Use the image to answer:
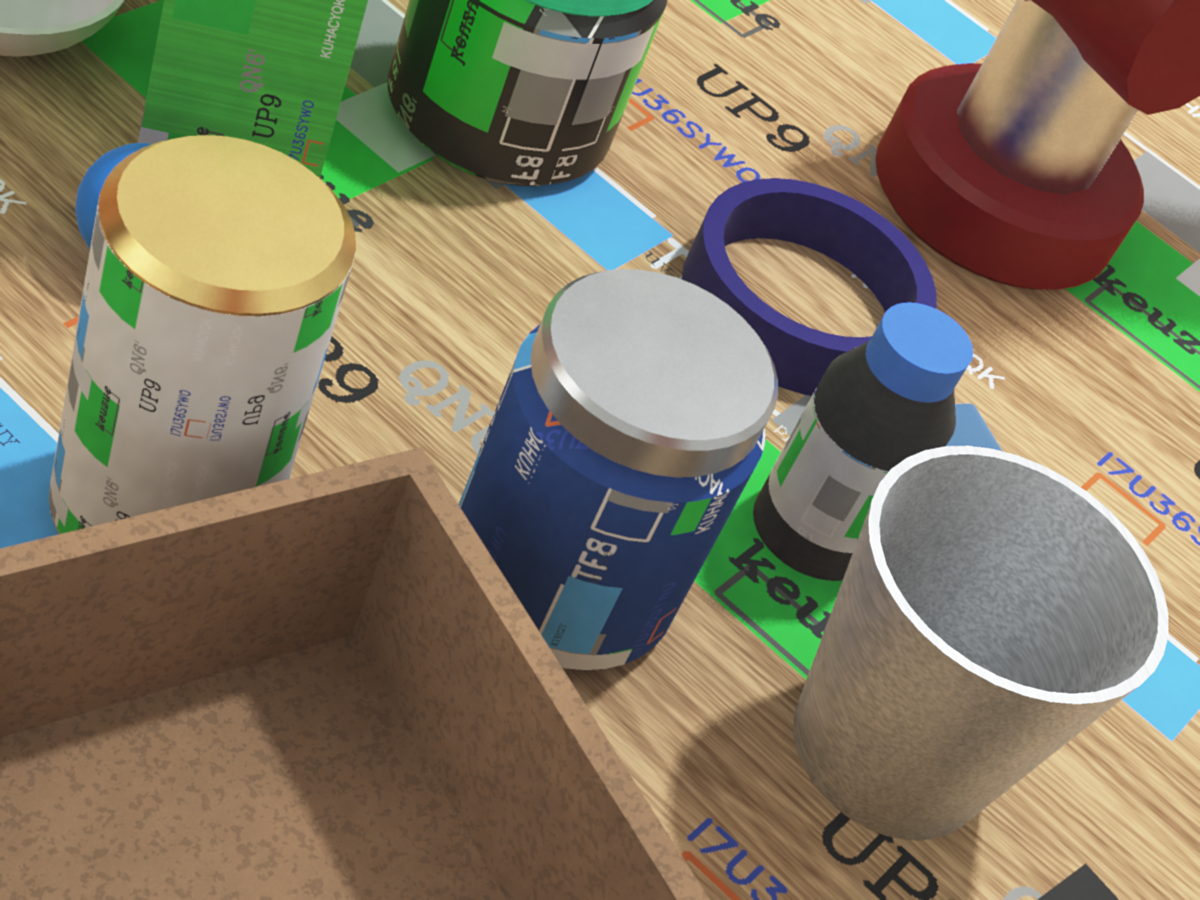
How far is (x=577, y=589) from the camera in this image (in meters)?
0.574

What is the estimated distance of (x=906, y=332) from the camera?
615 mm

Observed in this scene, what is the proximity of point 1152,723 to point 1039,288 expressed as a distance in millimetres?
207

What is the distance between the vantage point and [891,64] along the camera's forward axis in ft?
2.925

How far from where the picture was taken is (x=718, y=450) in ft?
1.778

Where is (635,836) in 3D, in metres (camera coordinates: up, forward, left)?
(-0.093, 0.484, -0.009)

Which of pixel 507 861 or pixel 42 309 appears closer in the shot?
pixel 507 861

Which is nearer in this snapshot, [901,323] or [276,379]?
[276,379]

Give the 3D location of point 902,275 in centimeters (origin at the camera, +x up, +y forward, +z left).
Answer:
(6.6, 76.0, -11.4)

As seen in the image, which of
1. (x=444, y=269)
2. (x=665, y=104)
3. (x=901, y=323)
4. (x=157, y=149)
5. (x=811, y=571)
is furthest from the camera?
(x=665, y=104)

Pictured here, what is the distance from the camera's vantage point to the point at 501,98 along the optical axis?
2.357 ft

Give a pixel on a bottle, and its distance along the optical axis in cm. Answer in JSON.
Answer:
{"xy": [861, 436], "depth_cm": 62.1}

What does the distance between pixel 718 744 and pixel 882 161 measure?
0.308m

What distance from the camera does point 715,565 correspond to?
65.6 centimetres

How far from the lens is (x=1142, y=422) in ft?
2.541

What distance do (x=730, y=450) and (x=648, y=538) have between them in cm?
3.5

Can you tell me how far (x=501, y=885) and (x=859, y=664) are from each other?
0.116 m

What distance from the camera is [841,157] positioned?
832 millimetres
